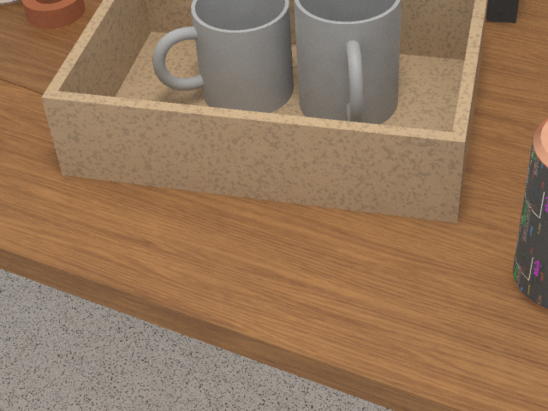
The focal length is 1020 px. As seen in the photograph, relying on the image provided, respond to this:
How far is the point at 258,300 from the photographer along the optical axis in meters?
0.68

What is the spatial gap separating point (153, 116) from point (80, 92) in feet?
0.29

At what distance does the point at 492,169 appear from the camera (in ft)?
2.49

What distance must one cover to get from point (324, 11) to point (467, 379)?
1.065 feet

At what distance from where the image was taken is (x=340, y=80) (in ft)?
2.49

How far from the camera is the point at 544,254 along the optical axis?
2.051ft

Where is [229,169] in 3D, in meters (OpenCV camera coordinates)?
(-0.032, -0.026, 0.734)

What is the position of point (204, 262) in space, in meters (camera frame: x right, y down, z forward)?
(-0.048, 0.040, 0.707)

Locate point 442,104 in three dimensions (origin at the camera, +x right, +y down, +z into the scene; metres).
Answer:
(0.134, -0.080, 0.810)

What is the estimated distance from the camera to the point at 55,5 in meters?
0.92

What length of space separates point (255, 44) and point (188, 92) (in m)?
0.10

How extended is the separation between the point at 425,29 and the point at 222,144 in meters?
0.23

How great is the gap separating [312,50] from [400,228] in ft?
0.48

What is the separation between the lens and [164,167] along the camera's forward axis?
0.75m

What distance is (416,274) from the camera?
688 mm

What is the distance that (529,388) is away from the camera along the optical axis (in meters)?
0.62

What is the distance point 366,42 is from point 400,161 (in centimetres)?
10.1

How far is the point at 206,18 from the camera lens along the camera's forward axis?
0.81m
